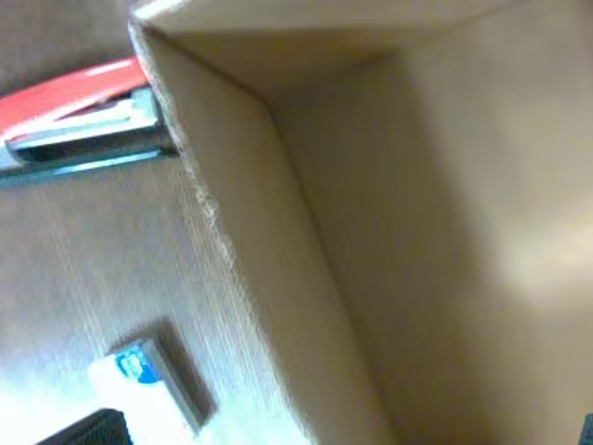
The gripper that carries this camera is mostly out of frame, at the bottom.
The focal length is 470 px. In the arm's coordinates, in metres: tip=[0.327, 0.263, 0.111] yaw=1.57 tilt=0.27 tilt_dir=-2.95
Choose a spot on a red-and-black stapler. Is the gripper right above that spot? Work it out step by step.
Red-and-black stapler: pixel (74, 125)
Spot straight below the gripper: (371, 295)
Error right in the picture ≈ -0.121 m
Error up in the picture ≈ 0.072 m
Picture right, in the arm's axes = (cos(yaw), sin(yaw)) = (cos(1.57), sin(1.57)) = (0.001, 1.000)
Picture up, in the arm's axes = (-sin(yaw), cos(yaw)) = (-1.000, 0.001)
Move = error right · picture right + error up · picture up = -0.121 · (0.001, 1.000) + 0.072 · (-1.000, 0.001) = (-0.072, -0.121) m
Target = tip + move = (0.327, 0.263) + (-0.072, -0.121) = (0.255, 0.142) m
Distance to move = √((-0.072)² + (-0.121)²) = 0.141 m
Lined up (within 0.02 m)? 0.141 ≥ 0.02, so no
